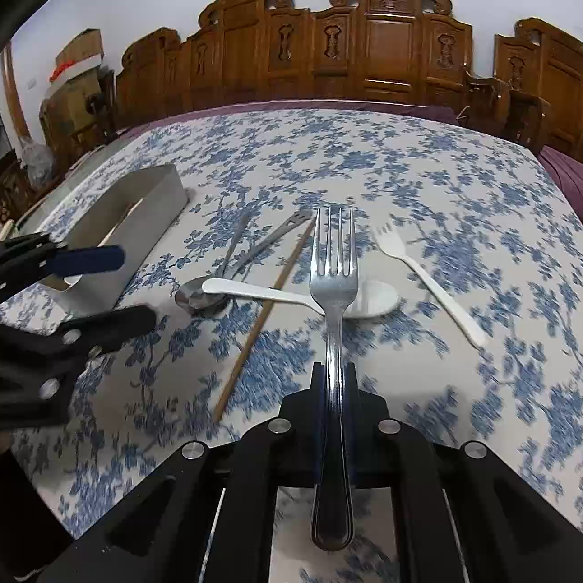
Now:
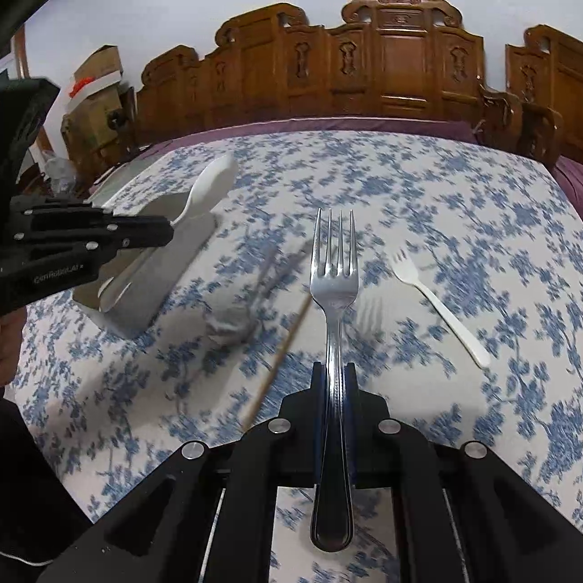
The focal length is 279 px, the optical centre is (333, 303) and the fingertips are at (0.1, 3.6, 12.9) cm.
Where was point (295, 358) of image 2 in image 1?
[271, 338]
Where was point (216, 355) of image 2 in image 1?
[184, 336]
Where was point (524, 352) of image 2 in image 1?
[519, 331]
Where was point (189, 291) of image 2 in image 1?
[157, 268]
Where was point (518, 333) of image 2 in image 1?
[512, 311]
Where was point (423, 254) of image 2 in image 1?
[409, 228]
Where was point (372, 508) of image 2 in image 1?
[363, 506]
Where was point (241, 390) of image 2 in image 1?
[210, 375]
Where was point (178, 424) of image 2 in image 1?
[144, 414]
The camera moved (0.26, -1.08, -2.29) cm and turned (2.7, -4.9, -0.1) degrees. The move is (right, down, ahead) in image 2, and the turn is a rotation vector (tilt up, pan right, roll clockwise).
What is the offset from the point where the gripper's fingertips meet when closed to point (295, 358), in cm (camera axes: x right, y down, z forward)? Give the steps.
Same point in image 1: (271, 338)
Lens distortion: small
Corrected for the turn = (271, 338) rotated by (-2.7, 4.9, 0.1) degrees = (295, 351)
Parallax in y = 351 - 358 = -7 px, too small to triangulate
Depth by eye: about 22.2 cm
Right of the camera = (x - centre x) * depth / focal length = (295 - 333) * 22.2 / 279 = -3.0 cm
Down from the camera = (y - centre y) * depth / focal length = (358 - 303) * 22.2 / 279 = 4.4 cm
From the fingertips = (right, down, depth) - fingertips = (-3.0, 4.4, 22.2) - (0.1, 3.6, 12.9) = (-3.1, 0.8, 9.3) cm
Would the fingertips close on that exact spot? no
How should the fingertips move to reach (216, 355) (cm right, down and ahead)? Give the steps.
Same point in image 1: (184, 336)
Lens distortion: too large to triangulate
Depth by eye: about 22.9 cm
Right of the camera: about -10.3 cm
Down from the camera: about 4.6 cm
From the fingertips = (right, down, depth) - fingertips = (-10.3, 4.6, 22.9) - (0.1, 3.6, 12.9) = (-10.4, 1.0, 10.0) cm
Would the fingertips close on that exact spot? no
